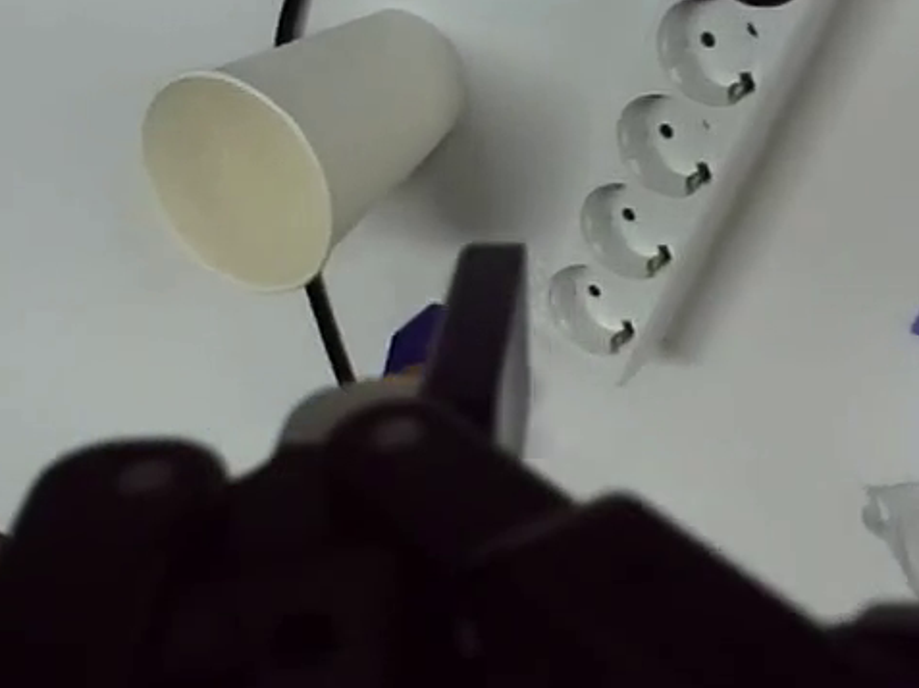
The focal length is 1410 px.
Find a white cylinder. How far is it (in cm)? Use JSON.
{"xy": [295, 132], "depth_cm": 48.8}
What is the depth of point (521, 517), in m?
0.101
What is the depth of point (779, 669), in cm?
8.2
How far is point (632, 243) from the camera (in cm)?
54.2
